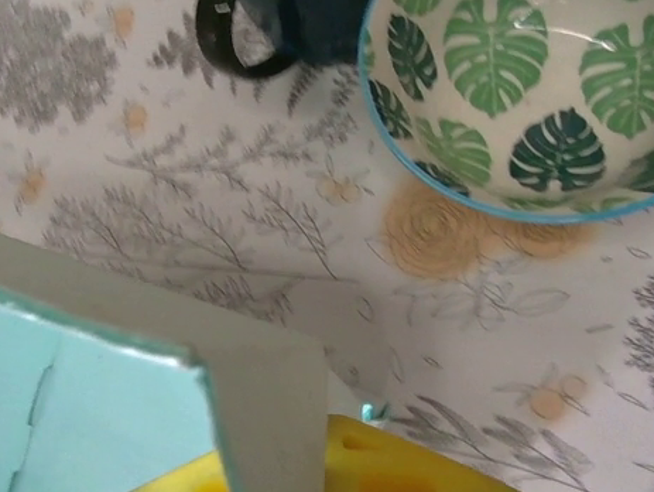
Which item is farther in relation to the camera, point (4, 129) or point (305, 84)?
point (4, 129)

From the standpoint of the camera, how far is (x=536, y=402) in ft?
0.670

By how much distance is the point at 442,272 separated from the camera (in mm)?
221

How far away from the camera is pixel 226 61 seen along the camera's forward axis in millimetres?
191

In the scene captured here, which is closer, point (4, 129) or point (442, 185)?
point (442, 185)

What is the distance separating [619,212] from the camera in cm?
16.0

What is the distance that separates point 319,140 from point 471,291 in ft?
0.300

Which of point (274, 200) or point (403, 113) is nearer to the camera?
point (403, 113)

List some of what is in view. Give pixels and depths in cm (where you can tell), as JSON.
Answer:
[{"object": "leaf-patterned bowl", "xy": [557, 54], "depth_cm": 22.0}, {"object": "box", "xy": [62, 450]}]

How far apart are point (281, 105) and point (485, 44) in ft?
0.299

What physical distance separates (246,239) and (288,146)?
0.046 meters

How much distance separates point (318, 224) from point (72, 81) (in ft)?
0.511

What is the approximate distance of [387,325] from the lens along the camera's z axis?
0.221 meters

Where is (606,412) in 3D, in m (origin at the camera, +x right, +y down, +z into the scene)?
(0.099, 0.059, 0.199)

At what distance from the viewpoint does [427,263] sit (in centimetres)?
22.3

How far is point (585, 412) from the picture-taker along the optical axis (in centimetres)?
20.1

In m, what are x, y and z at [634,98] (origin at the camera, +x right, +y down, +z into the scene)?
(0.114, -0.055, 0.206)

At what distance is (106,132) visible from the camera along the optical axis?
0.879 feet
